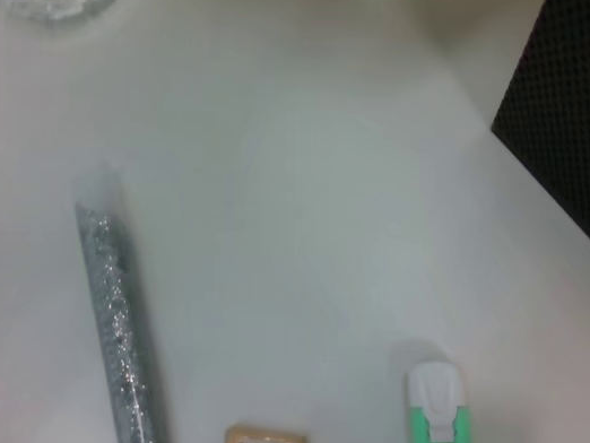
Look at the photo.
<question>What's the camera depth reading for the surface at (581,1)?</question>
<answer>Approximately 14.6cm.</answer>
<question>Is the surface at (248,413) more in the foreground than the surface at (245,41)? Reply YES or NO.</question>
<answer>YES</answer>
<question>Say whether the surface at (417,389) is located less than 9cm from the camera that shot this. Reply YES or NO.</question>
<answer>NO</answer>
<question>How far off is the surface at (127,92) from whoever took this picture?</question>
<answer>23.4cm.</answer>
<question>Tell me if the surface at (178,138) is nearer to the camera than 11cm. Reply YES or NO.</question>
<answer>NO</answer>
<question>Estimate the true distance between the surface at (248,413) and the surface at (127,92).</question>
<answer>Around 11.5cm, point to point.</answer>
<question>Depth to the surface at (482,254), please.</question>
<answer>It's 20.6cm away.</answer>
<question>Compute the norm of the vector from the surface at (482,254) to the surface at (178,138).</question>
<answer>Close to 10.4cm.</answer>
